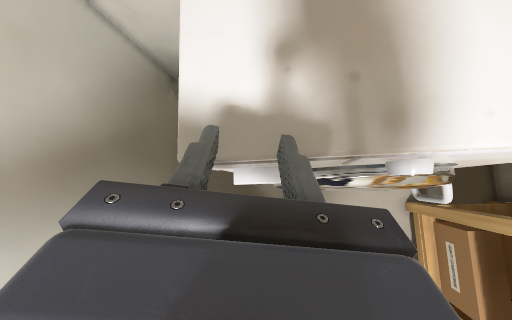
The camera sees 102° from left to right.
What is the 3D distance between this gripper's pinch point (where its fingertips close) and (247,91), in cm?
11.1

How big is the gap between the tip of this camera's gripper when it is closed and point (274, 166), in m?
0.161

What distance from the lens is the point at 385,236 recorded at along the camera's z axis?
71 mm

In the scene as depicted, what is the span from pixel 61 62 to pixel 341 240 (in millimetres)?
826

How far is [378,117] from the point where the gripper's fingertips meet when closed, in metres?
0.151

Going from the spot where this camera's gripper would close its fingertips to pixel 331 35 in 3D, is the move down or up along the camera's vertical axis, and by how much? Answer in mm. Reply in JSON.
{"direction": "up", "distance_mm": 130}

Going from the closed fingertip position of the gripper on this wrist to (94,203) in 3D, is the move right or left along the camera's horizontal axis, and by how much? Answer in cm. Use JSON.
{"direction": "left", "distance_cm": 4.5}

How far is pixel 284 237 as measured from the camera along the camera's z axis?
0.065 metres

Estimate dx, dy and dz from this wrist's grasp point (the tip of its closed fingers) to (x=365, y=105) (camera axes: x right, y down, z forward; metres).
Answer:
(0.124, -0.044, 0.062)

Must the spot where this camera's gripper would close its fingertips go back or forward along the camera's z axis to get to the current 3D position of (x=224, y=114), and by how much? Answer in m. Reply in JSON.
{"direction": "forward", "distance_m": 0.090}

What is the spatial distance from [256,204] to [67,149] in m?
0.739

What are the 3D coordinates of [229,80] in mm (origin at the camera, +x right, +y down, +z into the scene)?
(-33, -98, 257)

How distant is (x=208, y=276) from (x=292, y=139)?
0.385 ft

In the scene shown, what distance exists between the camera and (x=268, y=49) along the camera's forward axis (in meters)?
0.252

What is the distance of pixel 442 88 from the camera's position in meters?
0.213

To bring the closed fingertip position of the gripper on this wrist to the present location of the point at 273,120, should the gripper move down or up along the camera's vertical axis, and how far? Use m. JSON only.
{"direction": "up", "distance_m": 0.031}

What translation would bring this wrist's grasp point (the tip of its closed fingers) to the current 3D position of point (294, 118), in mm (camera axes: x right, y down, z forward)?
(49, -33, 74)

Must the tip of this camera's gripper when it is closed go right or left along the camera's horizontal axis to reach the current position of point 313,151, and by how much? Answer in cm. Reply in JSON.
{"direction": "right", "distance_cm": 6.9}

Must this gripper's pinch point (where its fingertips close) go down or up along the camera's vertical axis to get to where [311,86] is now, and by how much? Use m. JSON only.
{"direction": "up", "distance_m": 0.070}

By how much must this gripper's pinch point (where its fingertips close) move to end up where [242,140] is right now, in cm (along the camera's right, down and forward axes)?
(-1.1, -0.8, 8.2)
